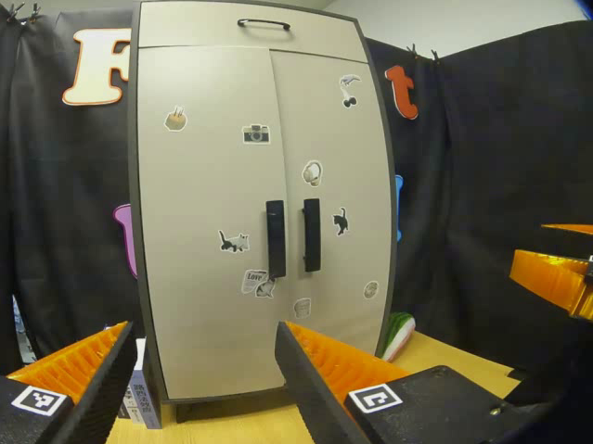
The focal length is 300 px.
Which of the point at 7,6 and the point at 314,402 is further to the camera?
the point at 7,6

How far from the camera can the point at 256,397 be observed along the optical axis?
2.187 feet

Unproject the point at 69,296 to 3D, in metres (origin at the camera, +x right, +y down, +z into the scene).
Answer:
(-0.609, 0.260, 0.626)

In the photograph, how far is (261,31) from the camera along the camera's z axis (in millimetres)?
484

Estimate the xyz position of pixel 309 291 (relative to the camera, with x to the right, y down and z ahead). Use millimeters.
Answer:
(30, 148, 551)

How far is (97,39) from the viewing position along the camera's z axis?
569 mm

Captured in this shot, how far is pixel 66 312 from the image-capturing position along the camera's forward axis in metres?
0.62

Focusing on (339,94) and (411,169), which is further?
(411,169)

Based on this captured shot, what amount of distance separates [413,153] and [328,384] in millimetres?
1102

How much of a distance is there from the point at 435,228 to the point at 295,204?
85.7 centimetres

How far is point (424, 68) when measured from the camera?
1.05 m

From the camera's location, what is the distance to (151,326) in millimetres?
437

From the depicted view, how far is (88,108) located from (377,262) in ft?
2.78

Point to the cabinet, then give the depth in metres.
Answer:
[253,229], 0.489 metres

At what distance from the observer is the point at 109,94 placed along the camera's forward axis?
0.61 metres

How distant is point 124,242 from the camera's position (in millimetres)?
715

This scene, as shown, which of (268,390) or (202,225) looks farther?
(268,390)

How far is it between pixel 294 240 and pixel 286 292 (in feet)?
0.36
